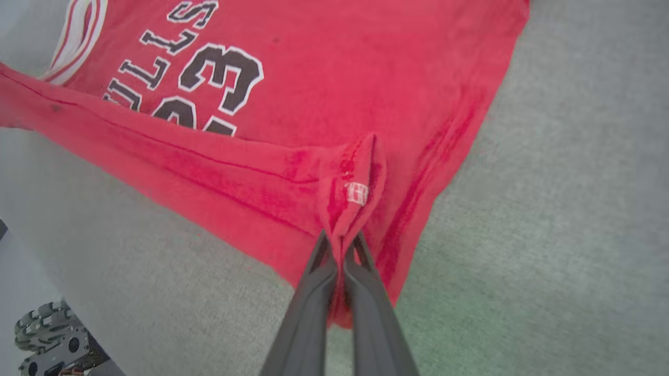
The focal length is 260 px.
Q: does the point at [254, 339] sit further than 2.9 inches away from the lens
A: Yes.
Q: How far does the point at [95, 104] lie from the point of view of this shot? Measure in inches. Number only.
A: 8
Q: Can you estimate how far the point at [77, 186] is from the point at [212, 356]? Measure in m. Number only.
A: 0.19
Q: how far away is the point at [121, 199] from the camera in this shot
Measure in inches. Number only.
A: 8
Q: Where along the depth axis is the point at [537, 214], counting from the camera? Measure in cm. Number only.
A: 13
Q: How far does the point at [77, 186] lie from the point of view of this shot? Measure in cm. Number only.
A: 21
